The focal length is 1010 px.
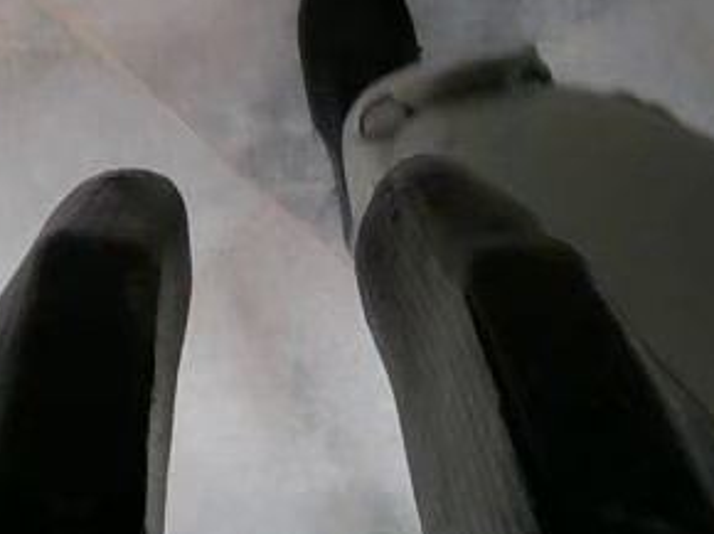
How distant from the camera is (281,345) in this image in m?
0.668

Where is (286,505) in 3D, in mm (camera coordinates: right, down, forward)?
(-49, 159, 700)

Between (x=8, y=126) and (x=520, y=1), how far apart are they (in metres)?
0.331

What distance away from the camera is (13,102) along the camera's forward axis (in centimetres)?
61.1

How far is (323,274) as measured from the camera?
0.660 m

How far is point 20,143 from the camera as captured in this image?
2.028 feet

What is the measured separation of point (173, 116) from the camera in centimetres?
62.2

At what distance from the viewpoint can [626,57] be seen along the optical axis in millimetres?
641

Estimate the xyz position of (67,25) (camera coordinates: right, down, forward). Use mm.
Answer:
(-180, -150, 600)

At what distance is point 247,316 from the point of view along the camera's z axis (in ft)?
2.168

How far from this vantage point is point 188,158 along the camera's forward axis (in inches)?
24.80

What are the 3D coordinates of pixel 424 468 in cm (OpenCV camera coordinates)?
(0.5, 1.7, 8.9)

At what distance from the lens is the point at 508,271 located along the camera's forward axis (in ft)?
0.247

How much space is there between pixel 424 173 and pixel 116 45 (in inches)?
21.59
